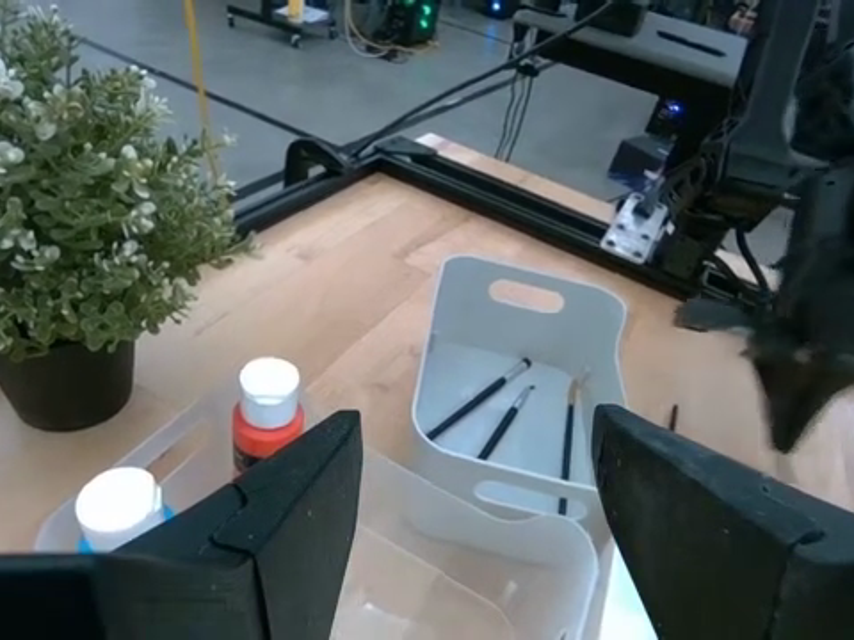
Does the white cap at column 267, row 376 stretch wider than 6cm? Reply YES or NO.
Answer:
NO
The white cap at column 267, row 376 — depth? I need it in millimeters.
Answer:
Approx. 266mm
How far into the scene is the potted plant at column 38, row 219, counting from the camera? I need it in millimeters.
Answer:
Approx. 221mm
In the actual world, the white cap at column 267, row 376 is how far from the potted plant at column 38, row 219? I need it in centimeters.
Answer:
Approx. 11.0cm
